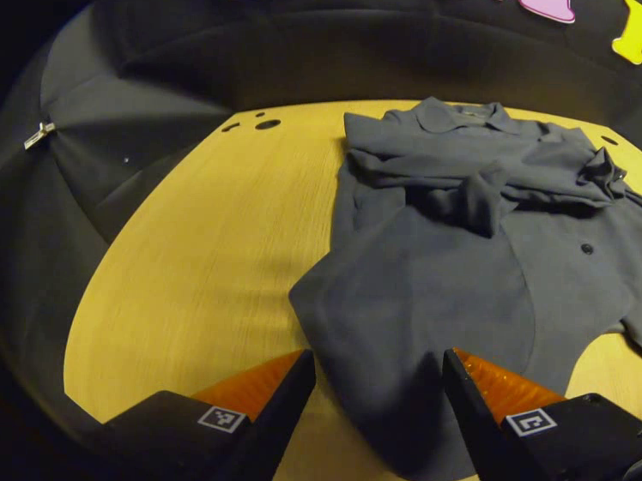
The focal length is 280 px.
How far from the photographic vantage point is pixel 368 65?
456 mm

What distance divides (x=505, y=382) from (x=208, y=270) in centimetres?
25.9

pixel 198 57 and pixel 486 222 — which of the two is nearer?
pixel 486 222

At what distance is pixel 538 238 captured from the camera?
0.204 meters

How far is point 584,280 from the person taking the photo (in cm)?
15.7

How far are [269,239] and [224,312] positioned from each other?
3.72 inches

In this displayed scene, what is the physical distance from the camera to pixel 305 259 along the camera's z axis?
0.808 ft

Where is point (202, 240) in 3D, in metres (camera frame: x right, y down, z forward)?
(-0.134, 0.001, 0.290)

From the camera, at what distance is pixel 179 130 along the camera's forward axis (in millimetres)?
585

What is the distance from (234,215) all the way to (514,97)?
0.656 meters

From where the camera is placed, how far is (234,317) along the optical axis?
0.213 metres

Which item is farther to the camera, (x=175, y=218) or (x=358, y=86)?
(x=358, y=86)

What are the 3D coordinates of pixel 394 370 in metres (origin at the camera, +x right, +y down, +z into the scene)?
(0.043, 0.096, 0.154)

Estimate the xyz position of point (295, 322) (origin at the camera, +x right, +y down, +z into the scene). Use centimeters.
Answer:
(-2.1, 7.1, 20.2)

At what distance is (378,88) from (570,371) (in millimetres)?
636

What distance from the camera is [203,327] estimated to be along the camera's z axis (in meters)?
0.210

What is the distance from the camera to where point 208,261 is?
0.869 ft

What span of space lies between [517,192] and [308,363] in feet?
0.847

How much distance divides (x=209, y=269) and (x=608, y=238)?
1.406ft

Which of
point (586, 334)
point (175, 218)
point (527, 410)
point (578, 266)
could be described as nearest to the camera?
point (527, 410)

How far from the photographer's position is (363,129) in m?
0.342

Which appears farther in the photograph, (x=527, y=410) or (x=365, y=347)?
(x=365, y=347)

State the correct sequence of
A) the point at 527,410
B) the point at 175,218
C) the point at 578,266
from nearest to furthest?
the point at 527,410 < the point at 578,266 < the point at 175,218
